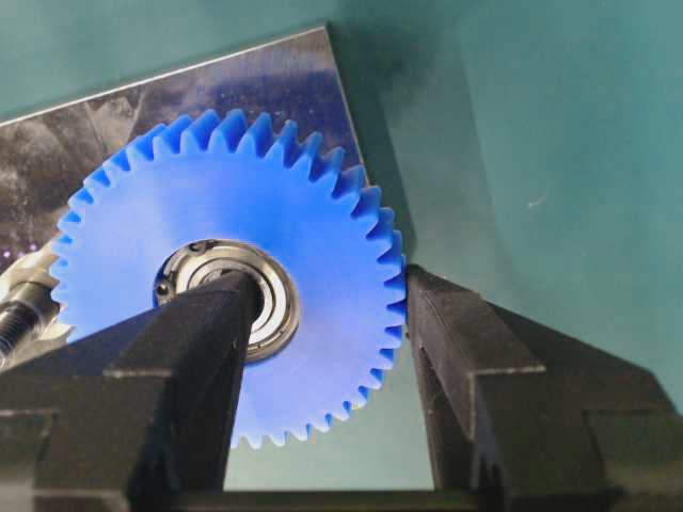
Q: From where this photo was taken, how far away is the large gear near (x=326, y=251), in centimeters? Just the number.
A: 14.9
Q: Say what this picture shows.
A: The picture shows a gripper's dark jaws positioned around a blue gear with a metal bearing in its center, above a metal plate on a green surface.
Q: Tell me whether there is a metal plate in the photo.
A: Yes, a shiny metal plate is in view.
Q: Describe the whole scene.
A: A blue toothed gear with a metal bearing at its center sits between the two dark jaws of a gripper. Behind it is a shiny metal plate with a threaded metal part at the left edge. The surface underneath is a plain teal green.
